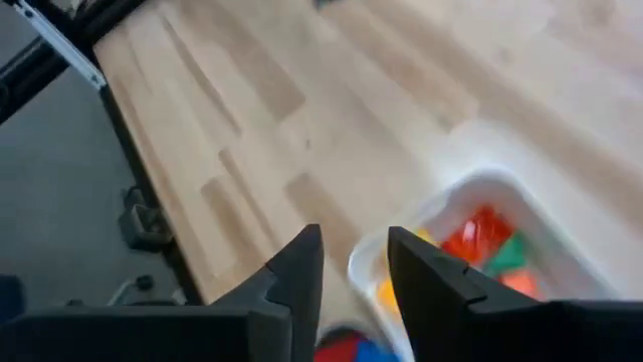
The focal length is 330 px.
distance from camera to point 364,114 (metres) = 0.38
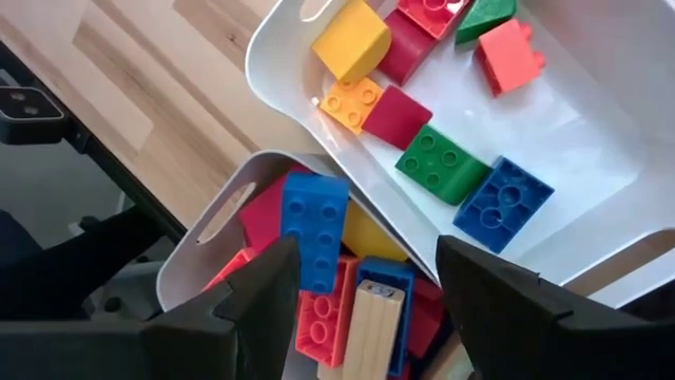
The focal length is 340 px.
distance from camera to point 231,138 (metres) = 0.27
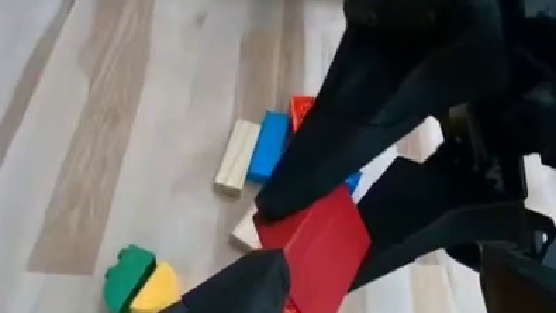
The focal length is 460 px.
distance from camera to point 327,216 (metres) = 0.13
